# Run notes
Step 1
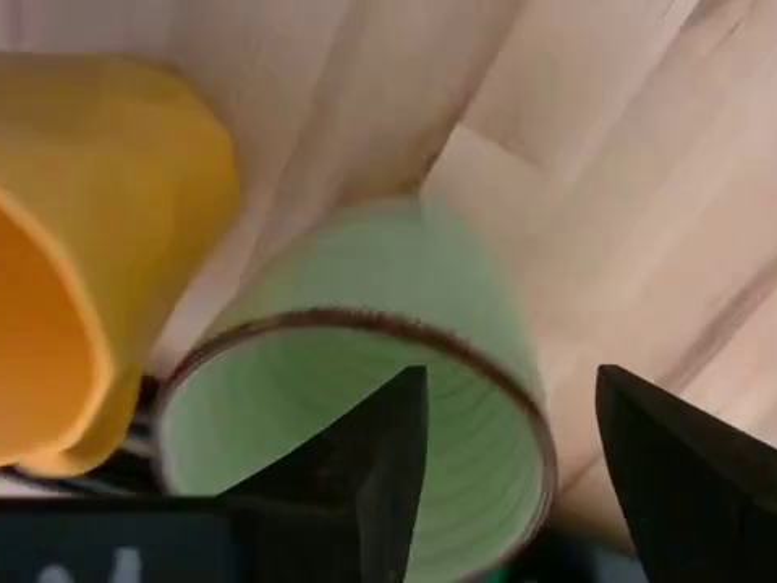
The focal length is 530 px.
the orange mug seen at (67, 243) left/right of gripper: Left
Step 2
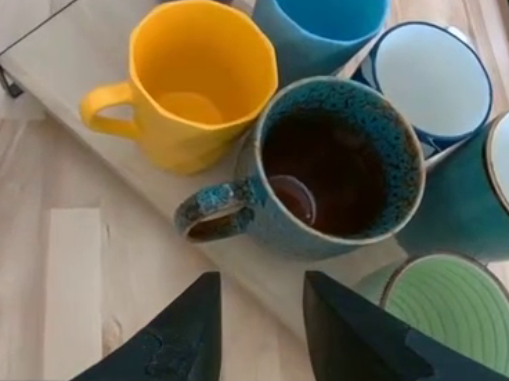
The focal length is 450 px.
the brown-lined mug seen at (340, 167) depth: 12.3in
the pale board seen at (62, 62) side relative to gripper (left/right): Left
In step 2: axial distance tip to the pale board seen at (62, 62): 10.7in
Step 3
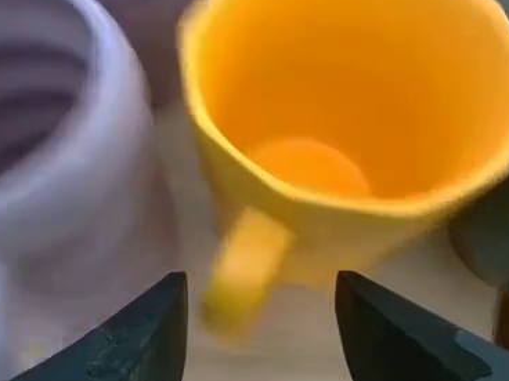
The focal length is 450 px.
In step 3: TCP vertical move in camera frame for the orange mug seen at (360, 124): Up
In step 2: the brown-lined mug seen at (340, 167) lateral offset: Right by 2.7in
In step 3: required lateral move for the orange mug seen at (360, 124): Right
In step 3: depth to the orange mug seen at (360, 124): 6.9in
